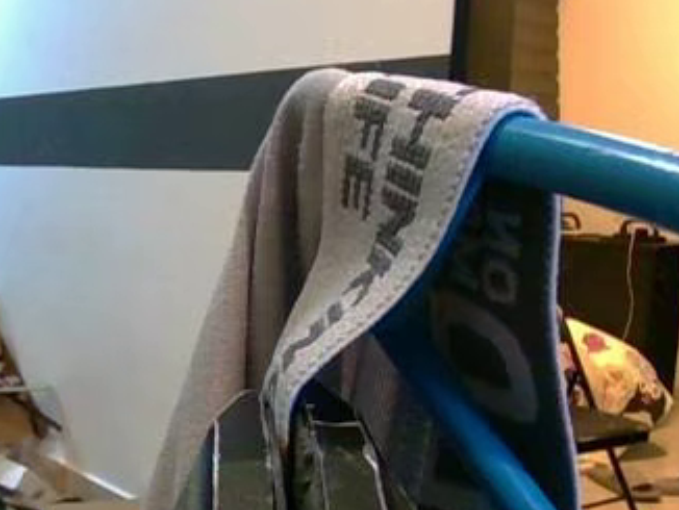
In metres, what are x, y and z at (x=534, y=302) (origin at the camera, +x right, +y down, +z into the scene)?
(0.021, 0.005, 0.095)

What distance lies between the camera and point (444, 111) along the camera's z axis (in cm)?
9.2

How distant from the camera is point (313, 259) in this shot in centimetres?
11.7

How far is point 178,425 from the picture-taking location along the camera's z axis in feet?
0.393

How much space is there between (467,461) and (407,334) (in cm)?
1.6

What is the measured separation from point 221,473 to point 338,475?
0.44 inches

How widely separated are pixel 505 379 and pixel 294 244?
37mm

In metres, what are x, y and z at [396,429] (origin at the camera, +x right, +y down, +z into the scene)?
(0.007, 0.023, 0.114)

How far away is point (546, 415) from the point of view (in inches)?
3.85

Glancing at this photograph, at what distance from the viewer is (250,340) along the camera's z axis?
0.121 meters

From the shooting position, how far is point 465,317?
0.101 metres

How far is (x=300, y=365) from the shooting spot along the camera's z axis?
96 mm

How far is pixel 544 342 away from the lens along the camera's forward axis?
96 mm

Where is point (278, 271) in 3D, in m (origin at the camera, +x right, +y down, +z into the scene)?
(-0.009, 0.002, 0.121)

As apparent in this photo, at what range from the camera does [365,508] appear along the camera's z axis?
75mm

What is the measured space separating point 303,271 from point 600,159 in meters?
0.045

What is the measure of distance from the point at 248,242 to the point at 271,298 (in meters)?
0.010
